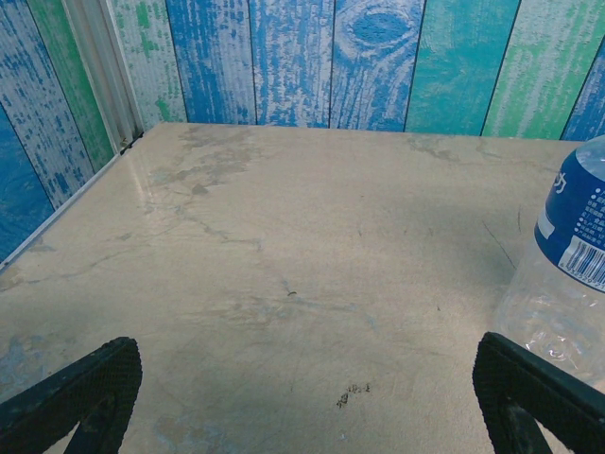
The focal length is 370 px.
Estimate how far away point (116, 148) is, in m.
0.49
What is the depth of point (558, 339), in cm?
21.4
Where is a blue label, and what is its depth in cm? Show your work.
Position in the image: (570, 226)
Opposite edges: (569, 155), (569, 274)
Apparent size = 274 - 155 = 119 px
Real size ≈ 5.5 cm
Distance = focal length × real size / apparent size = 370 × 5.5 / 119 = 17.1 cm
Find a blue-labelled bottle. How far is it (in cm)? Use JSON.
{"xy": [551, 311], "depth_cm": 20.1}
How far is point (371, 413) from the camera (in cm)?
19.0
